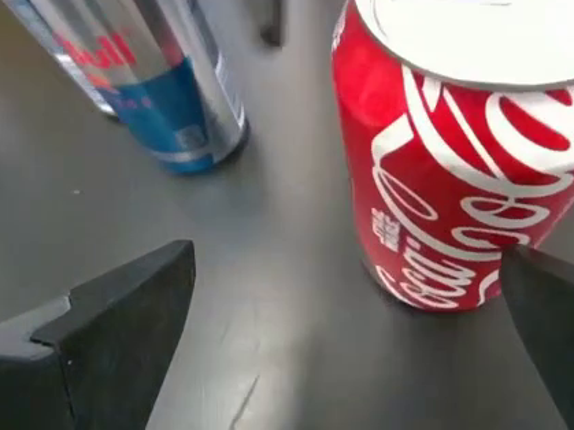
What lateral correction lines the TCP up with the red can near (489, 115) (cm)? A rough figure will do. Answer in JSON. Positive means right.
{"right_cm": 2}

